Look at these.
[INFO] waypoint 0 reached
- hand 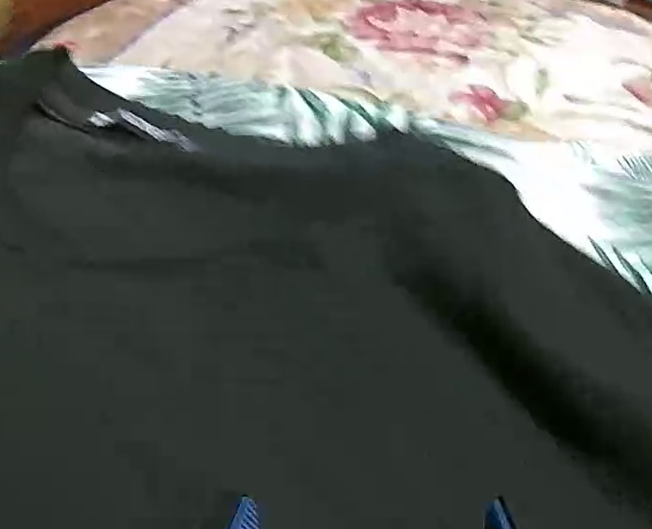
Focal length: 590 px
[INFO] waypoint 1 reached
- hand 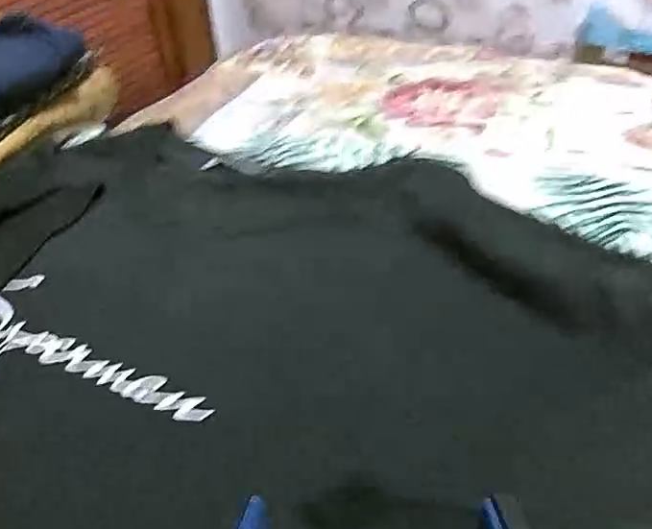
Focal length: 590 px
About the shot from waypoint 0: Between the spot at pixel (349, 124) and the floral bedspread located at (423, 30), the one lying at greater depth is the floral bedspread located at (423, 30).
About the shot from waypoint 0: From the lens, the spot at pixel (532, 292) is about 0.169 m away.
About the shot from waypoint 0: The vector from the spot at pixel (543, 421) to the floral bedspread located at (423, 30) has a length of 0.963 m.
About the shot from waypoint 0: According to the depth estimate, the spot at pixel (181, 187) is 0.215 m from the camera.
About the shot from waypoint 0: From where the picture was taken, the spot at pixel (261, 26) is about 0.986 m away.
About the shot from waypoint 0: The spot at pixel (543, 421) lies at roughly 0.148 m from the camera.
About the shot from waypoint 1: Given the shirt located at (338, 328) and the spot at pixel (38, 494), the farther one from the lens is the shirt located at (338, 328).
